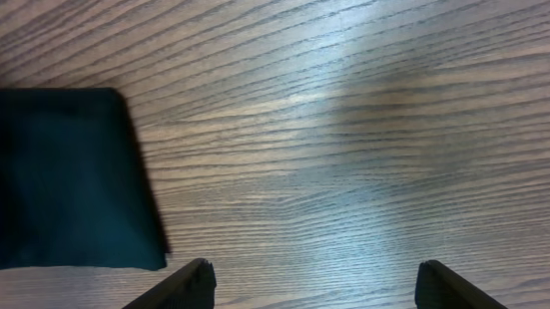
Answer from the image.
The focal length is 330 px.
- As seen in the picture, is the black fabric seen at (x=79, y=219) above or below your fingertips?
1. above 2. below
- 1.
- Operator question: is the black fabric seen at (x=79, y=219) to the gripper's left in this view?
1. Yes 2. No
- 1.
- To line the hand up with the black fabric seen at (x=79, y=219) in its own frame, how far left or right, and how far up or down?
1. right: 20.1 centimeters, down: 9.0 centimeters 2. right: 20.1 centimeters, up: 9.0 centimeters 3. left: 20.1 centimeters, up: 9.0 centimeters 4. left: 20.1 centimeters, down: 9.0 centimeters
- 4.
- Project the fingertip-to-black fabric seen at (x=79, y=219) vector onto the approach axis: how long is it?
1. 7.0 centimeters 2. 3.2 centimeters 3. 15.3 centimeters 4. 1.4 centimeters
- 3.
